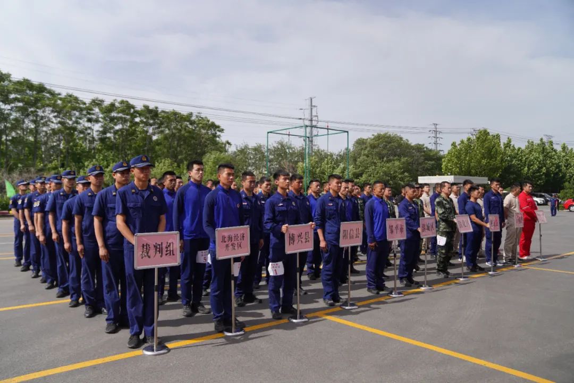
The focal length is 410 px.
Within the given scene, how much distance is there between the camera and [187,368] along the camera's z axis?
13.8ft

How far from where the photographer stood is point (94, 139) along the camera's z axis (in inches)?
1802

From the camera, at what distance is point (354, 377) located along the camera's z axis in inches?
157

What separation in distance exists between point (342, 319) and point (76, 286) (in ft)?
14.0

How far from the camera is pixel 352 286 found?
820 cm

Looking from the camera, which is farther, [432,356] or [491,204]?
[491,204]

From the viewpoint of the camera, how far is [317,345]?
4855 millimetres

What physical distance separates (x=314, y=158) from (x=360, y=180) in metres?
6.28

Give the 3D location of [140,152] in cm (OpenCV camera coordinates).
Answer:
(-1810, -475, 5025)

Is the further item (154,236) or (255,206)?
(255,206)

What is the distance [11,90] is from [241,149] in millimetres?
27163

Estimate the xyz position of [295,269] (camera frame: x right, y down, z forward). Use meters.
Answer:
(0.13, 1.19, 6.26)

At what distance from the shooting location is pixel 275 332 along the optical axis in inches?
210

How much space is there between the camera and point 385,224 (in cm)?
756

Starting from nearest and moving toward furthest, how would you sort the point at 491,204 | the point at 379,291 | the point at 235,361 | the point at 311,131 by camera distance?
the point at 235,361, the point at 379,291, the point at 491,204, the point at 311,131

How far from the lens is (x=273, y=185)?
2647cm

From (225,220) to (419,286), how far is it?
457 cm

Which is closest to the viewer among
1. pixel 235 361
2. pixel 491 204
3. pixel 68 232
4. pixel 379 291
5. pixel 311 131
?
pixel 235 361

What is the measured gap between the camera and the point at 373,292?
7535mm

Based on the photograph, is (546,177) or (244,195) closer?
(244,195)

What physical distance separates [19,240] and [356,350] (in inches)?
369

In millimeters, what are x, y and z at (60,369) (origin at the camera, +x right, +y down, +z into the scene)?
(-2359, 1850, 4246)

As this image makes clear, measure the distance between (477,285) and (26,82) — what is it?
146ft
